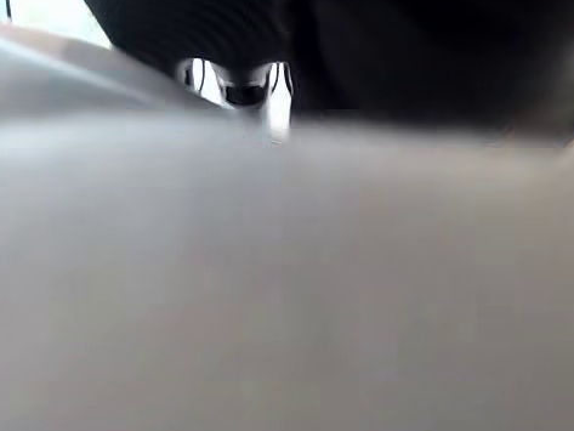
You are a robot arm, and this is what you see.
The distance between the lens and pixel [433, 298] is 5.3 cm.
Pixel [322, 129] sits 6.7 cm from the camera.
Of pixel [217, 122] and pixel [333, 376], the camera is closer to pixel [333, 376].
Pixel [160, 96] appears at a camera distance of 7.5 cm.
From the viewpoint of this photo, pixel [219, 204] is 6.1 cm away.
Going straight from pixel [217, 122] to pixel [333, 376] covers 4.9 cm.
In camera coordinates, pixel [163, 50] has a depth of 6.5 cm.
